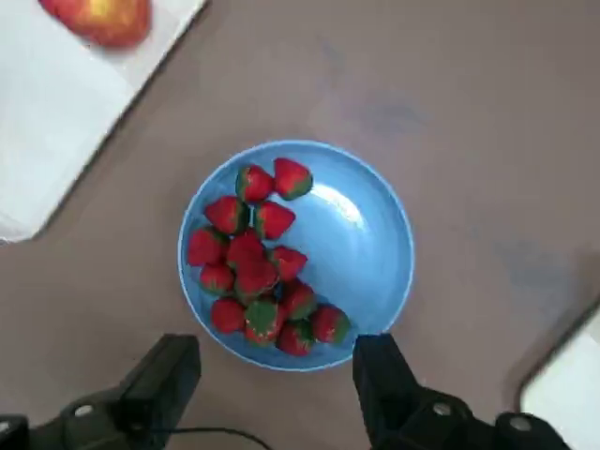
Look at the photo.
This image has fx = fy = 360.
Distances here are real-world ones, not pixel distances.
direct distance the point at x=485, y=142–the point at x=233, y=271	24.3 centimetres
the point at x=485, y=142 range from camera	31.1 centimetres
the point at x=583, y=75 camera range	30.2 centimetres
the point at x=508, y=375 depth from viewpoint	34.0 centimetres
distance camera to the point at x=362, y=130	31.2 centimetres
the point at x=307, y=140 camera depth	31.4 centimetres
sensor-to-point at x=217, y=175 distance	29.8 centimetres
